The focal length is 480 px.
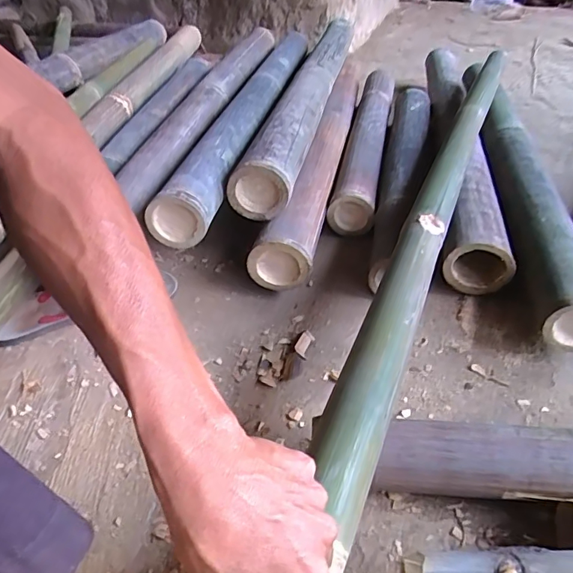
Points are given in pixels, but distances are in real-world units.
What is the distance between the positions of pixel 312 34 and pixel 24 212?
1.276m

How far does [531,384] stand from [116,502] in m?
0.427

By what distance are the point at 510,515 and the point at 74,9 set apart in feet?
6.181

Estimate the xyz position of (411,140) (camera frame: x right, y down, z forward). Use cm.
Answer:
(19.5, -22.7, 73.9)

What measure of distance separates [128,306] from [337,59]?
0.896 meters

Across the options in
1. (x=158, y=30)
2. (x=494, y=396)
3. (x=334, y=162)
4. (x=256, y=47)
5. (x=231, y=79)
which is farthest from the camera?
(x=158, y=30)

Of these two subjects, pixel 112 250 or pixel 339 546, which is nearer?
pixel 112 250

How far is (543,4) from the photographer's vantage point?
1230 millimetres

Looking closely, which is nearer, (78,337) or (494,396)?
(494,396)

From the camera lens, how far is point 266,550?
0.226 meters

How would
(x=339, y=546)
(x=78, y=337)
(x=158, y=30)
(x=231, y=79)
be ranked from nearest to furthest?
(x=339, y=546) < (x=78, y=337) < (x=231, y=79) < (x=158, y=30)

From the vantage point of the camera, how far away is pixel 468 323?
22.19 inches

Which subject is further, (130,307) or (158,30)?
(158,30)

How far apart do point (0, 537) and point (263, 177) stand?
18.38 inches

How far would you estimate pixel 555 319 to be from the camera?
480 mm

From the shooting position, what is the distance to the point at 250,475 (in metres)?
0.235

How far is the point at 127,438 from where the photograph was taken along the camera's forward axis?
48.7 centimetres

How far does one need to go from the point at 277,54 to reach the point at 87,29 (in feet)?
2.902

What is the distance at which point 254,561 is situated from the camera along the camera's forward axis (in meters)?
0.224

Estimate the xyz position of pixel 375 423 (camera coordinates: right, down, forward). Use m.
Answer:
(0.067, 0.104, 0.361)

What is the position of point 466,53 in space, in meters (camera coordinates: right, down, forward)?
(0.449, -0.579, 1.181)

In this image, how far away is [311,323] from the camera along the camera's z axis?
1.957 ft

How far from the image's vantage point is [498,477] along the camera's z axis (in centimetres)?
38.3
